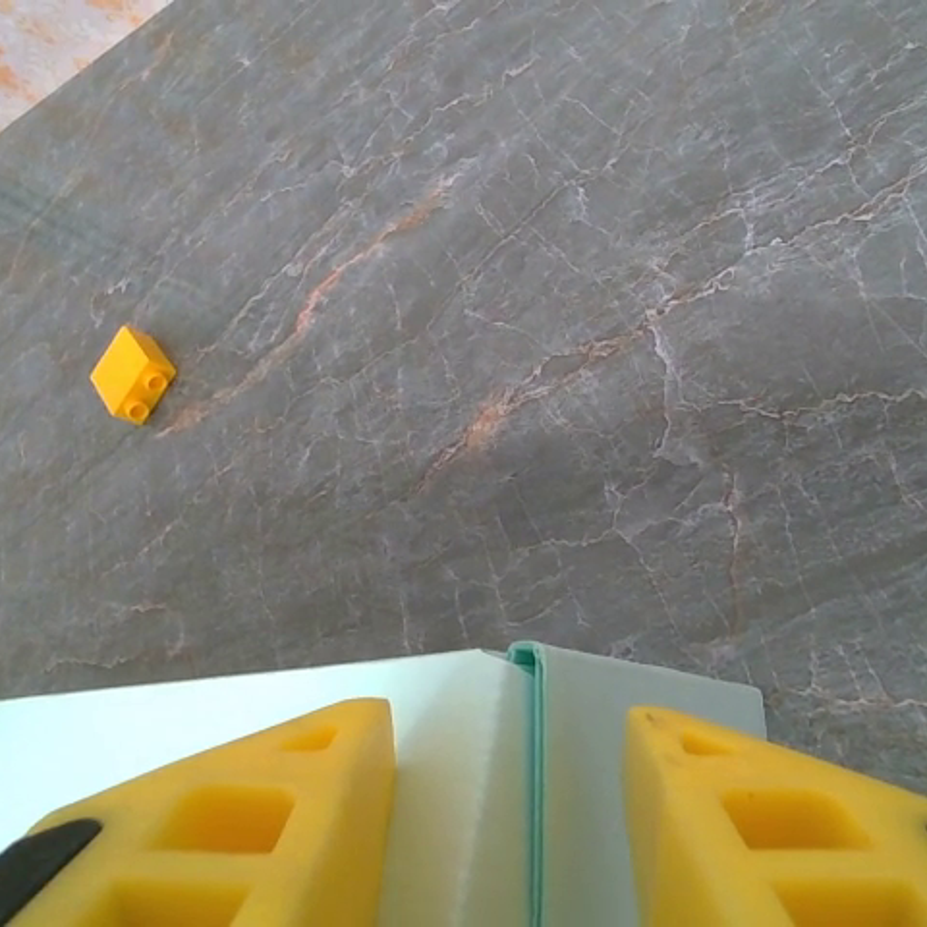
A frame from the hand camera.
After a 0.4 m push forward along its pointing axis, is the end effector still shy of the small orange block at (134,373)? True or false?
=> False.
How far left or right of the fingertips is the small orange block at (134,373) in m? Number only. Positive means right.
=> -0.17
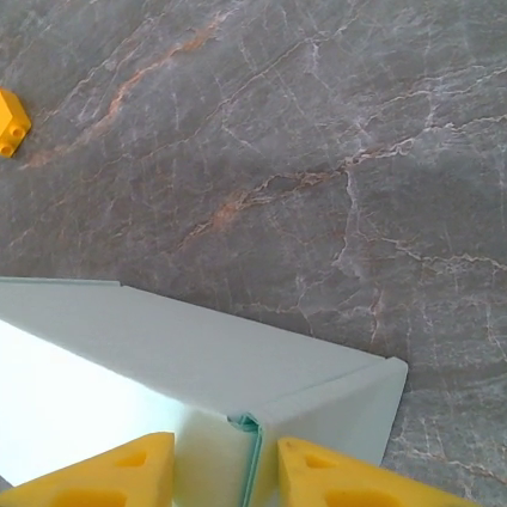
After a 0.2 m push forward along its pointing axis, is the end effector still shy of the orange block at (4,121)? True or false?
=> True.
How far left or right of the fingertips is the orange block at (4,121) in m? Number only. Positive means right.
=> -0.15
